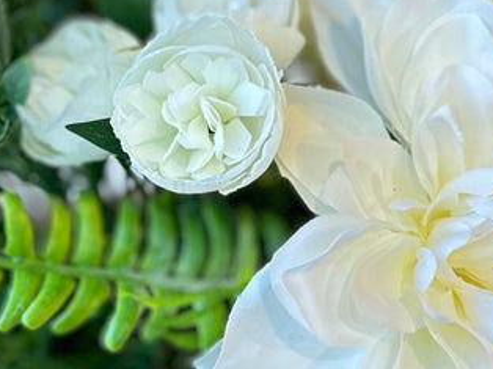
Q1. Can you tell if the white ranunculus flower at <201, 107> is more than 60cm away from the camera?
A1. No

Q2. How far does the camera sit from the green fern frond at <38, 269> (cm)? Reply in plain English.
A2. It's roughly 41cm from the lens.

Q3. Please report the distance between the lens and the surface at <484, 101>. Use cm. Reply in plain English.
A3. About 38cm from the camera.

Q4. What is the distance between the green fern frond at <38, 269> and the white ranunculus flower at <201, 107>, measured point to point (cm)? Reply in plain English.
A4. That's roughly 7cm.

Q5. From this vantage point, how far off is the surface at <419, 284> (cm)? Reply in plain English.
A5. 37cm from the camera.

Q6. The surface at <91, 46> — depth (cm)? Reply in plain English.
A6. That's 42cm.

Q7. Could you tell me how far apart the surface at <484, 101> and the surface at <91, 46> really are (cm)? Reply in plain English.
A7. About 10cm apart.

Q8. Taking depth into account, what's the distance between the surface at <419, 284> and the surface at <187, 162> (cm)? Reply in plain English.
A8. Somewhere around 6cm.

